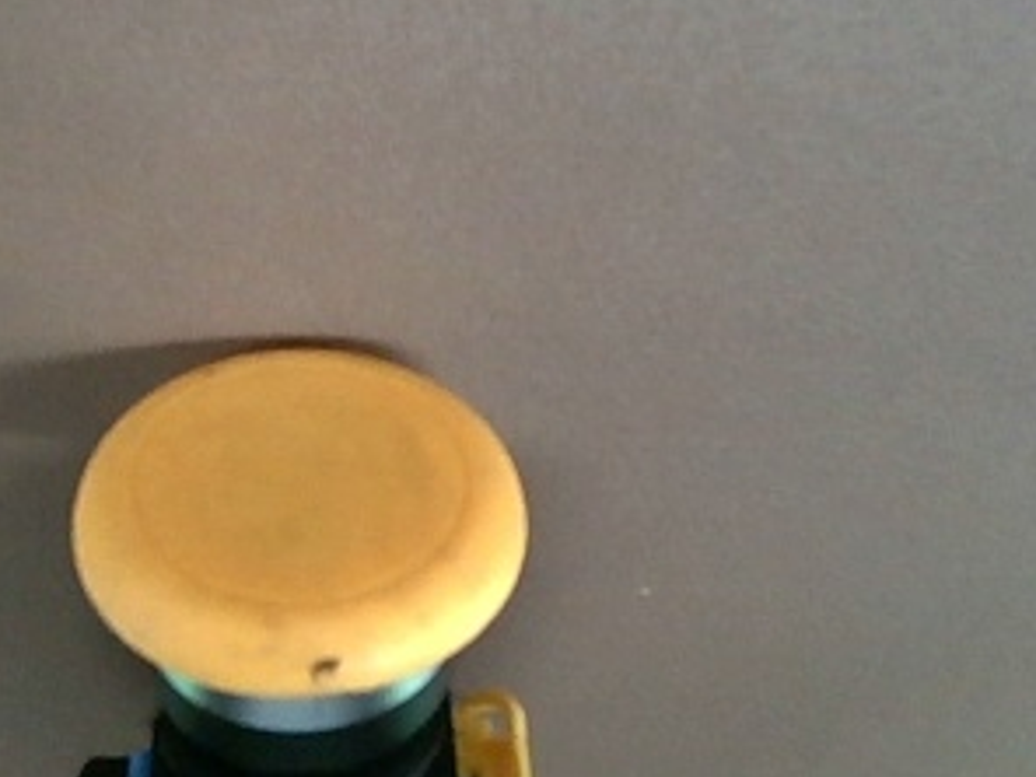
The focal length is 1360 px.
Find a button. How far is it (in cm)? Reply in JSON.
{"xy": [295, 519], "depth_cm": 11.2}
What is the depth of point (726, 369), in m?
0.134
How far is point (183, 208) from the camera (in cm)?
11.8
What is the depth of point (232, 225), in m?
0.119
